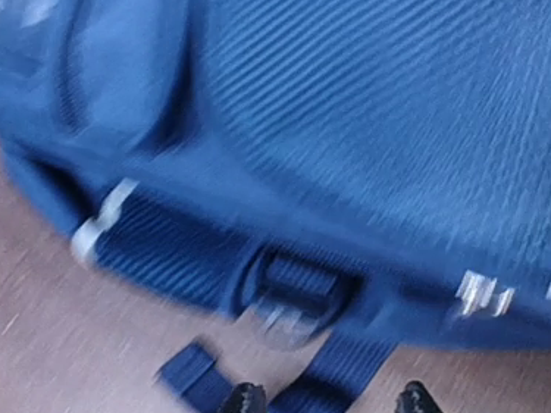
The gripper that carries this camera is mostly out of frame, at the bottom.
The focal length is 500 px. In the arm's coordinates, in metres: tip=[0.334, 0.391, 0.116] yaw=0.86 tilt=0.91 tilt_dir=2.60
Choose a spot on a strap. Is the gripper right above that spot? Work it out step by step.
Strap: pixel (307, 409)
Spot straight below the gripper: (384, 389)
Offset right in the picture ~ -0.030 m
Offset up in the picture ~ -0.008 m
Picture right, in the arm's axes = (cos(yaw), sin(yaw)) = (cos(0.86), sin(0.86)) = (0.652, 0.758)
Picture up, in the arm's axes = (-sin(yaw), cos(yaw)) = (-0.758, 0.652)
Move = offset right * picture right + offset up * picture up = -0.030 * (0.652, 0.758) + (-0.008) * (-0.758, 0.652) = (-0.013, -0.028) m
Target = tip + move = (0.334, 0.391) + (-0.013, -0.028) = (0.321, 0.363) m
Length of the move = sqrt((-0.013)**2 + (-0.028)**2) = 0.031 m
Lined up (within 0.02 m)? 0.031 >= 0.02, so no
